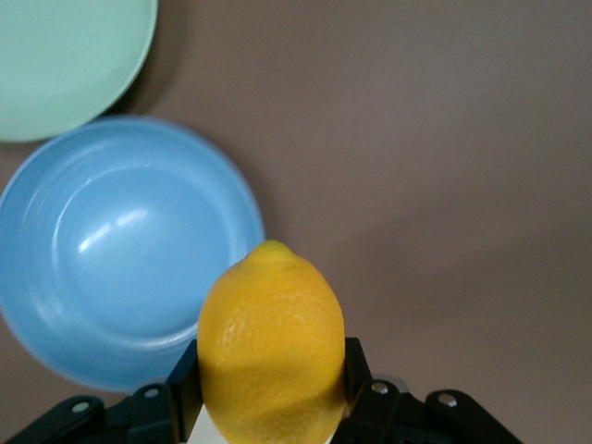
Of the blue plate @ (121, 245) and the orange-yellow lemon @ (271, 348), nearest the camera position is the orange-yellow lemon.
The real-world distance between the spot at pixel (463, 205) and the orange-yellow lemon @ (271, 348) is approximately 22.5 centimetres.
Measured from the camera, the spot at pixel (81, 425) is 9.8 centimetres away.
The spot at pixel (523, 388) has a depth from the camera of 30.1 centimetres.
